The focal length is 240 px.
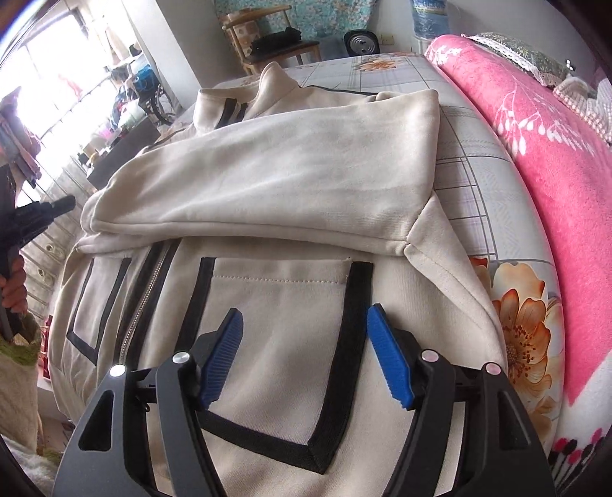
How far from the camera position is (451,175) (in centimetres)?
14.7

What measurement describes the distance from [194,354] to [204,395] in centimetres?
2.0

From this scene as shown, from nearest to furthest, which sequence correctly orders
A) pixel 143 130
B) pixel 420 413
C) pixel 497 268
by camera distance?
pixel 420 413 → pixel 497 268 → pixel 143 130

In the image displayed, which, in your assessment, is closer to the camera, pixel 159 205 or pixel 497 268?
pixel 497 268

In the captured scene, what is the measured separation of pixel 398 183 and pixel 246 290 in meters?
0.124

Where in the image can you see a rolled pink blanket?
(555,172)

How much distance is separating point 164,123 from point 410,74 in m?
2.126

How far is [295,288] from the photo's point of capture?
0.469ft

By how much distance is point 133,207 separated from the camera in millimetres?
222

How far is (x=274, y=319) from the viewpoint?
13.7 cm

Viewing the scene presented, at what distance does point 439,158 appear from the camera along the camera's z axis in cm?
16.0

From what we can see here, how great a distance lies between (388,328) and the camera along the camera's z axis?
92mm

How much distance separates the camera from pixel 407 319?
0.111 metres

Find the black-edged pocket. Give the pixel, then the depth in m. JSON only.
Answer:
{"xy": [275, 306], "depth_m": 0.141}

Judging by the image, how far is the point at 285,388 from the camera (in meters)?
0.114

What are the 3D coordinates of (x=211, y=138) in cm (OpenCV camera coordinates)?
(-10.5, -13.1, 23.3)

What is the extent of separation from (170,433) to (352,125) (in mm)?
240

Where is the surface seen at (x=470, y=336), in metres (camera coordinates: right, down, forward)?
(0.082, 0.041, 0.089)

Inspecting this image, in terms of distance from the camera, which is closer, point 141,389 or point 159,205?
point 141,389
